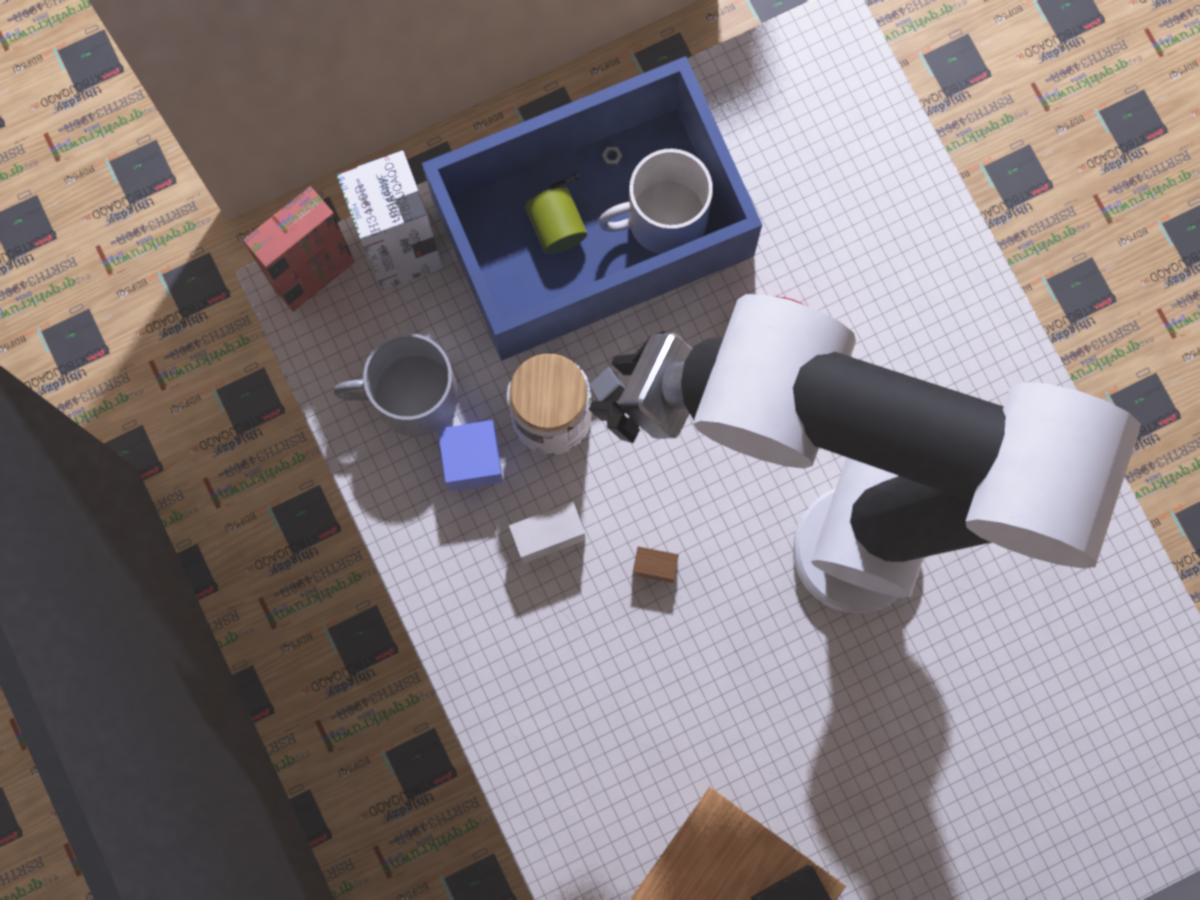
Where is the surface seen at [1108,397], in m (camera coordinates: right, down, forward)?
(0.712, -0.074, 2.855)

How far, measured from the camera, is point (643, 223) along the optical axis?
2.148m

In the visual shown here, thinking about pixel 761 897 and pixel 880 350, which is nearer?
pixel 761 897

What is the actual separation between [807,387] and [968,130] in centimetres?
142.8

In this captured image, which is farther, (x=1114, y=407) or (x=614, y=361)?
(x=614, y=361)

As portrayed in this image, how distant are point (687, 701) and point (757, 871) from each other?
0.260 metres

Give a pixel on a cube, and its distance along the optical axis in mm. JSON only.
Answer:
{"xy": [470, 455], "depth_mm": 2134}

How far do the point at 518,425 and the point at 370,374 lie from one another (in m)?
0.172

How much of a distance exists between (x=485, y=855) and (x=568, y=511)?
0.793m

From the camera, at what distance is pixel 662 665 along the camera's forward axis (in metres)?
2.151

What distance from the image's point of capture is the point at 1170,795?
212.5cm

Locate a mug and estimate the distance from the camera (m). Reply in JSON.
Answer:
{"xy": [665, 201], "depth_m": 2.236}

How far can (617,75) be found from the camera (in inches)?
115.90

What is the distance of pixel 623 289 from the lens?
6.994 ft

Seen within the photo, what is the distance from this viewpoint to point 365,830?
275.1 cm

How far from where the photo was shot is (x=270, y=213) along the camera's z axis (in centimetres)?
290.8

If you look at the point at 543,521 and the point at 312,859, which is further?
the point at 312,859

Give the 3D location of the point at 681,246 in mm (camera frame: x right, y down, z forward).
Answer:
(84, -211, 2109)

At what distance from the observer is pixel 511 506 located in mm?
2182
